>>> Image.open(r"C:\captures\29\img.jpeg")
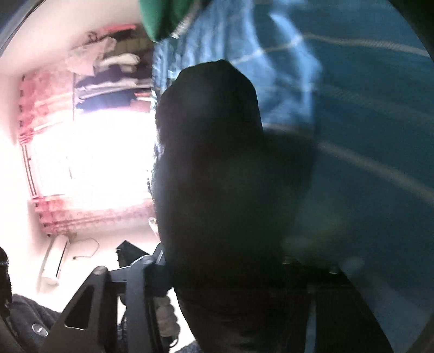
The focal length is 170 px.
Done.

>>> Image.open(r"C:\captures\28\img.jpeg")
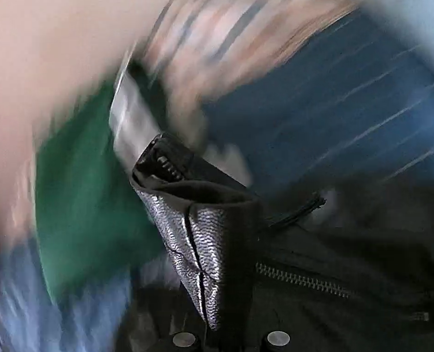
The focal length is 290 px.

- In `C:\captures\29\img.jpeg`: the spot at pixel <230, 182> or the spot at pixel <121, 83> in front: The spot at pixel <230, 182>.
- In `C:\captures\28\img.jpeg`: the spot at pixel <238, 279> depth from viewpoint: 2.5 inches.
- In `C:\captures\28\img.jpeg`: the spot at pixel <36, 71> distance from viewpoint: 28.9 inches.
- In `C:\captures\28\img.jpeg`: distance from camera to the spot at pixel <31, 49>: 26.7 inches.
